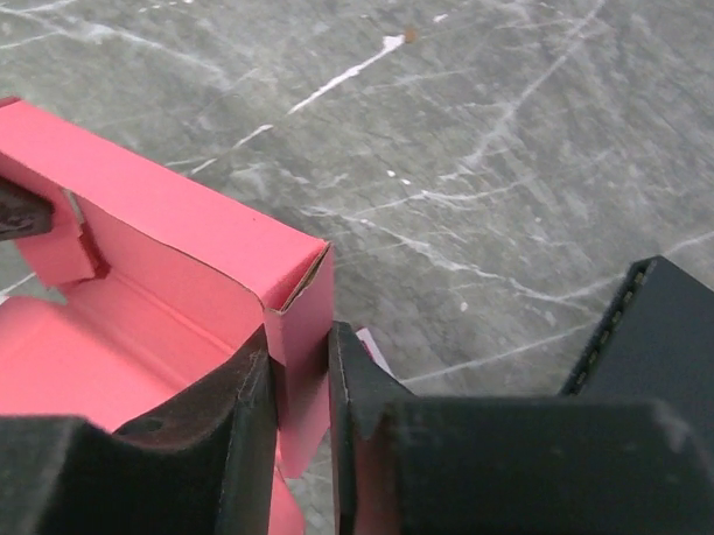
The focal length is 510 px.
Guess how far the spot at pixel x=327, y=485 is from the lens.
28.1 cm

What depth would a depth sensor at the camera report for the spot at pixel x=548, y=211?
33.0 cm

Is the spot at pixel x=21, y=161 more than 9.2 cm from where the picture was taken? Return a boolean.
true

